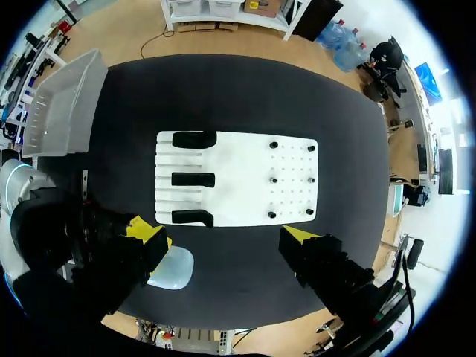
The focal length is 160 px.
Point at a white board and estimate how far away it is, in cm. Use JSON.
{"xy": [242, 160], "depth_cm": 25.7}
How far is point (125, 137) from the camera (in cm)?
24.5
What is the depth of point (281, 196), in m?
0.264
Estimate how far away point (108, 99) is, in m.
0.239
